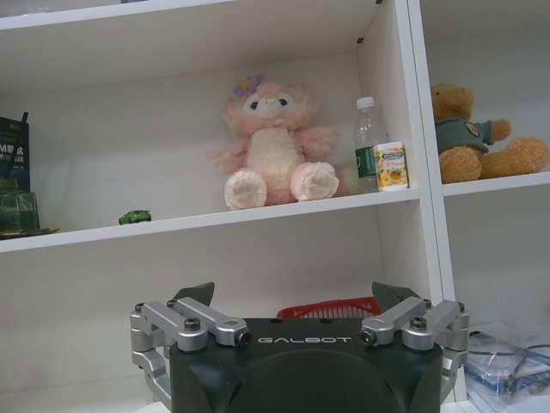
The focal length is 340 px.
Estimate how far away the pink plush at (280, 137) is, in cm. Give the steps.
Physical span ~ 20.0 cm
Opposite edges: (233, 144), (336, 131)
Span in pixels = sqrt((336 - 233)**2 + (144 - 131)**2) = 104 px
Distance from the camera = focal length * physical span / span in pixels = 340 * 20.0 / 104 = 65.4 cm
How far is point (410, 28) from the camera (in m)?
0.527
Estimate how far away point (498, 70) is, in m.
0.763
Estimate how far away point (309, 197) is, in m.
0.554
